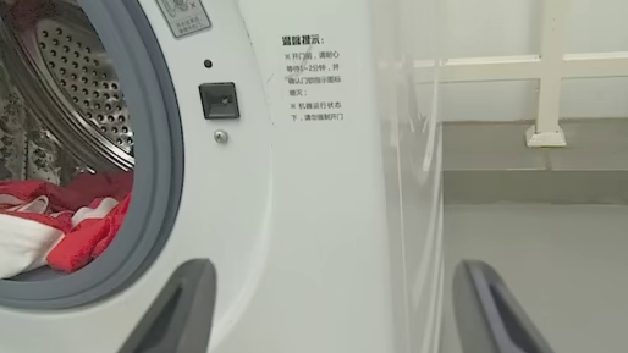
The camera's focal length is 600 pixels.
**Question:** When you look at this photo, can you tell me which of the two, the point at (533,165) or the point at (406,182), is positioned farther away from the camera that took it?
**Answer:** The point at (533,165).

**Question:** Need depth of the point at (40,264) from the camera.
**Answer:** ~471 mm.

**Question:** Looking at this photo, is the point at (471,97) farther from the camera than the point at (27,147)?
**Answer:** Yes.

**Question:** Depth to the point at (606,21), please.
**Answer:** ~955 mm.

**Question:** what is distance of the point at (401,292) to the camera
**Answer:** ~375 mm.

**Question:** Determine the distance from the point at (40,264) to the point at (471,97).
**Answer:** ~801 mm.

